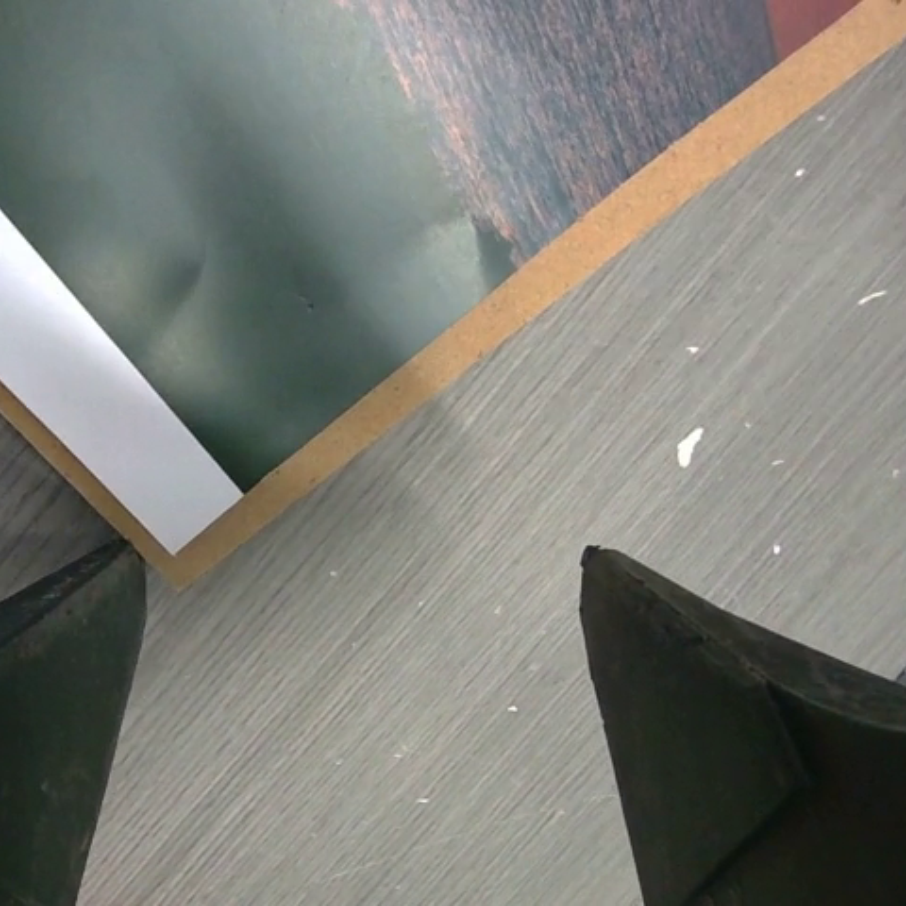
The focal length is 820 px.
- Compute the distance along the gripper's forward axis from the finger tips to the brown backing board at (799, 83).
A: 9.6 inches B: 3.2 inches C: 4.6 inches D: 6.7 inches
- B
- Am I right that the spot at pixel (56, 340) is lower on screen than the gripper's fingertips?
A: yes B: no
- B
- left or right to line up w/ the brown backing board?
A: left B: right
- B
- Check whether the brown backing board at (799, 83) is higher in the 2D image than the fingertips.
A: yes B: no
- A
